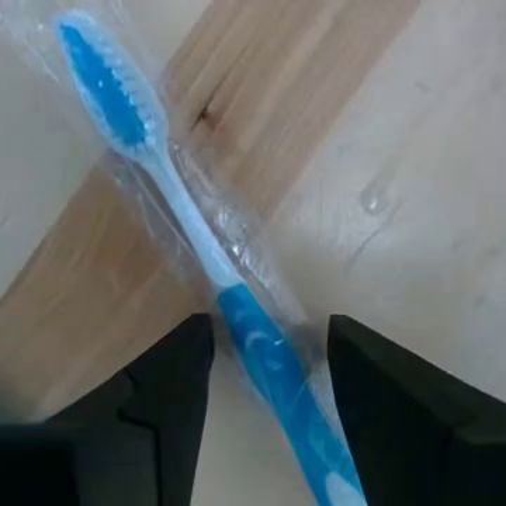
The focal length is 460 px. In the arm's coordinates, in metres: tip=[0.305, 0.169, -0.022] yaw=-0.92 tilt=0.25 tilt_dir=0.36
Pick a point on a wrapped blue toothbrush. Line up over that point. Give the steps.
Wrapped blue toothbrush: at (183, 211)
Where the gripper would land: (269, 331)
Offset right in the image ≈ -0.020 m
Offset up in the image ≈ 0.029 m
Image right, in the arm's axes = (cos(yaw), sin(yaw)) = (cos(-0.92), sin(-0.92)) = (0.606, -0.796)
Image up, in the arm's axes = (-sin(yaw), cos(yaw)) = (0.796, 0.606)
Move = offset right × image right + offset up × image up = -0.020 × (0.606, -0.796) + 0.029 × (0.796, 0.606) = (0.011, 0.033) m
Goal = tip + move = (0.305, 0.169) + (0.011, 0.033) = (0.316, 0.202) m
Distance to move = √(0.011² + 0.033²) = 0.035 m
Lined up already (within 0.02 m)? 0.035 ≥ 0.02, so no
